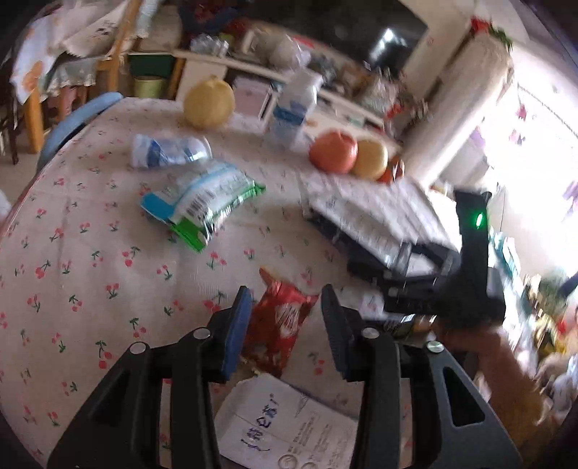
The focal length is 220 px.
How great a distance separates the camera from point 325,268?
0.679 feet

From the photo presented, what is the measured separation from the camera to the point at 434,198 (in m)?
0.562

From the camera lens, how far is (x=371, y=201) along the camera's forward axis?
34.0cm

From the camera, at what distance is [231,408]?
8.1 centimetres

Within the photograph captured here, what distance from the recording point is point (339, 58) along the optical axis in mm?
1145

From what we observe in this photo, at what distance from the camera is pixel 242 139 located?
0.306 m

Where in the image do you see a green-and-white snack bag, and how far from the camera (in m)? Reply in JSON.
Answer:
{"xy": [202, 202], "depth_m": 0.167}

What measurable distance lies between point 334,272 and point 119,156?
0.269 metres

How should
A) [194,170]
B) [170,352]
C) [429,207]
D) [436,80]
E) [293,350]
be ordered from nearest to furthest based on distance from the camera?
[170,352] → [293,350] → [194,170] → [429,207] → [436,80]

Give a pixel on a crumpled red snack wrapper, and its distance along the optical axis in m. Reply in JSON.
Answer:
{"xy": [282, 325], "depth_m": 0.128}

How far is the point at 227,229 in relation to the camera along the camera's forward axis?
0.623ft

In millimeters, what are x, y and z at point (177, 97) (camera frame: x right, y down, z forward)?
(-626, -799, 990)

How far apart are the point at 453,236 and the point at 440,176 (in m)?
1.922

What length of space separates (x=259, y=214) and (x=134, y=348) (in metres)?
0.172

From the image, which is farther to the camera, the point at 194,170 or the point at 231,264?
the point at 194,170

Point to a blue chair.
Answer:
(76, 123)

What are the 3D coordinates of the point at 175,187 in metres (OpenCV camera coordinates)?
(-0.092, -0.041, 0.166)

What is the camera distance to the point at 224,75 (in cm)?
96.3

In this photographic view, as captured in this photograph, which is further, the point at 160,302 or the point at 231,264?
the point at 231,264

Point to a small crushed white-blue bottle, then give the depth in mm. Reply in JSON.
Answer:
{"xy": [170, 152], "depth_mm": 196}

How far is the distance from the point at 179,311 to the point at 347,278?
6.08 inches
